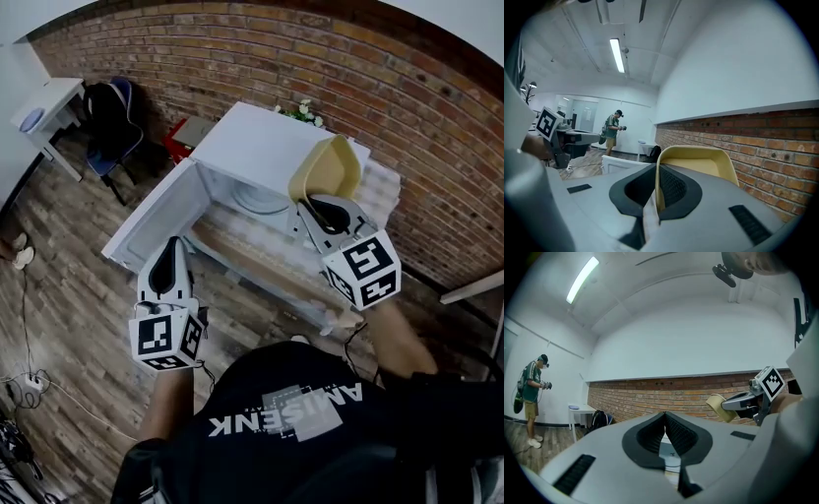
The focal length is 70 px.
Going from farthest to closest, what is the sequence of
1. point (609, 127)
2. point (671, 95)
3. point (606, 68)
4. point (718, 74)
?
point (606, 68)
point (609, 127)
point (671, 95)
point (718, 74)

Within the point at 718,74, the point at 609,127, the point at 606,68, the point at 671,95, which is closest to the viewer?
the point at 718,74

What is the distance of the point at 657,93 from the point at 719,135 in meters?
2.960

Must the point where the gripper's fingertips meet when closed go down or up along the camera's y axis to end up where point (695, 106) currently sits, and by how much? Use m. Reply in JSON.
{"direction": "up", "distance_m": 0.263}

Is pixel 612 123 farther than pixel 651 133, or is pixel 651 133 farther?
pixel 651 133

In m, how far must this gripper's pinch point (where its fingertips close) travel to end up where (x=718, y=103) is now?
0.580

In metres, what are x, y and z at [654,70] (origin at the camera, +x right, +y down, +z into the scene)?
(-0.221, -1.824, 2.078)

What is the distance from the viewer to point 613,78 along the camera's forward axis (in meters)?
2.497

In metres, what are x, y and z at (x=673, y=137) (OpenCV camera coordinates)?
(0.230, 0.201, 1.364)

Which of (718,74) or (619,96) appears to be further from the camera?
(619,96)

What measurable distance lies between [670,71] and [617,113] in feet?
6.367

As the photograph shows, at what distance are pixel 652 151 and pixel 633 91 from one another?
2469mm

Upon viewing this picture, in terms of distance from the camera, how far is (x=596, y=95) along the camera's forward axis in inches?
92.27

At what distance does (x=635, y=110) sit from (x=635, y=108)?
6.2 cm

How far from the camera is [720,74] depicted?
41.7 centimetres

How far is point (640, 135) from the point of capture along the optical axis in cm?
285.3

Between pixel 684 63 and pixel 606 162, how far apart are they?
1637 mm

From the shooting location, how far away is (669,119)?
4.330 ft

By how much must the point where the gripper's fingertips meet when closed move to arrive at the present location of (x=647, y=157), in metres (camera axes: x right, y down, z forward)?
(-0.518, 1.161, 2.713)

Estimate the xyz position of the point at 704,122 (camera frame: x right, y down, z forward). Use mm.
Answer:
(460, -42, 715)

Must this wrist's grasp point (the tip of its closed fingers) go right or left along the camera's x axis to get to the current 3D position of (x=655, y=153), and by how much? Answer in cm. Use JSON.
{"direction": "left", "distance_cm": 11.1}

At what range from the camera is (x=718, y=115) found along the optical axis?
1.627ft

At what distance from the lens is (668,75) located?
1.888 m

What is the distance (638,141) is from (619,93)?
2124 mm

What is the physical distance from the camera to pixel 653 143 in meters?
2.385

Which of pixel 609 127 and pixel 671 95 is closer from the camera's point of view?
pixel 671 95

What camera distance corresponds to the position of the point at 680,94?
103.4cm
